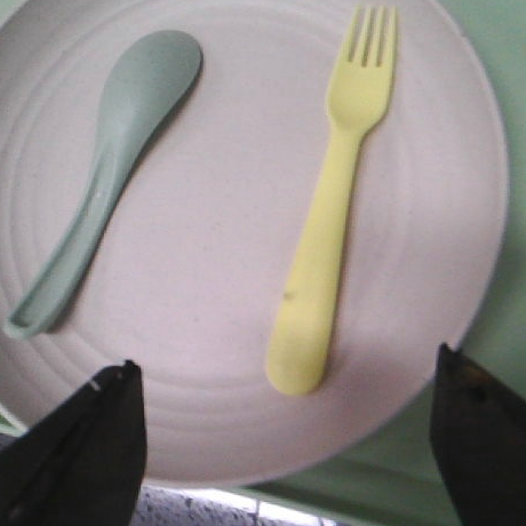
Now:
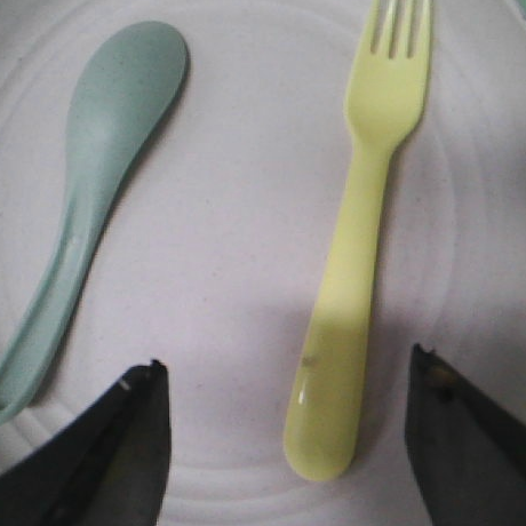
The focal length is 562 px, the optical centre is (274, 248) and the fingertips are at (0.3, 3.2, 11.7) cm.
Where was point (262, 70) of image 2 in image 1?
[261, 71]
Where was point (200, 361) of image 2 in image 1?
[198, 299]
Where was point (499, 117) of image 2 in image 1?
[446, 114]
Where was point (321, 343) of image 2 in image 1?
[299, 282]
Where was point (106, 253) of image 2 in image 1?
[124, 208]
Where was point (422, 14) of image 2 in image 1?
[388, 34]
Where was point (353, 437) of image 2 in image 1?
[324, 360]
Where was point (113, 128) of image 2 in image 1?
[138, 107]
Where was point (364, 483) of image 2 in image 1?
[330, 397]
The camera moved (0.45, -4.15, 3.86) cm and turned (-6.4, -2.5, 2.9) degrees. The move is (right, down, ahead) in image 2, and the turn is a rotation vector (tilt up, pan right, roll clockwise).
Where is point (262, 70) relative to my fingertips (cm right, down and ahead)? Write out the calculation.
Match in image 1: (261, 71)
Lens distortion: small
With the camera's turn undone = (261, 71) rotated by (6.4, 2.5, -2.9) degrees = (275, 0)
Disparity in y = 0 - 70 = -70 px
Pixels from centre = 0 - 248 = -248 px
Depth = (focal length * move down - pixels from centre * move ahead) / disparity = (562 * (-4.15) - (-248) * 3.86) / (-70) = (-2332.3 - (-957.28)) / (-70) = -1375.02 / (-70) = 19.6 cm
Right of the camera = (x - centre x) * depth / focal length = (262 - 274) * 19.6 / 562 = -0.4 cm
Down from the camera = (y - centre y) * depth / focal length = (70 - 248) * 19.6 / 562 = -6.2 cm
From the fingertips = (right, down, depth) - fingertips = (-0.4, -6.2, 19.6) - (0.3, 3.2, 11.7) = (-0.7, -9.4, 7.9) cm
Between the fingers? no
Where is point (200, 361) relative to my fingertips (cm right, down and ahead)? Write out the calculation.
Match in image 1: (198, 299)
Lens distortion: small
With the camera's turn undone = (198, 299) rotated by (6.4, 2.5, -2.9) degrees = (224, 239)
Disparity in y = 239 - 361 = -122 px
Pixels from centre = 239 - 248 = -9 px
Depth = (focal length * move down - pixels from centre * move ahead) / disparity = (562 * (-4.15) - (-9) * 3.86) / (-122) = (-2332.3 - (-34.74)) / (-122) = -2297.56 / (-122) = 18.8 cm
Right of the camera = (x - centre x) * depth / focal length = (200 - 274) * 18.8 / 562 = -2.5 cm
Down from the camera = (y - centre y) * depth / focal length = (361 - 248) * 18.8 / 562 = 3.8 cm
From the fingertips = (right, down, depth) - fingertips = (-2.5, 3.8, 18.8) - (0.3, 3.2, 11.7) = (-2.8, 0.6, 7.1) cm
Between the fingers? no
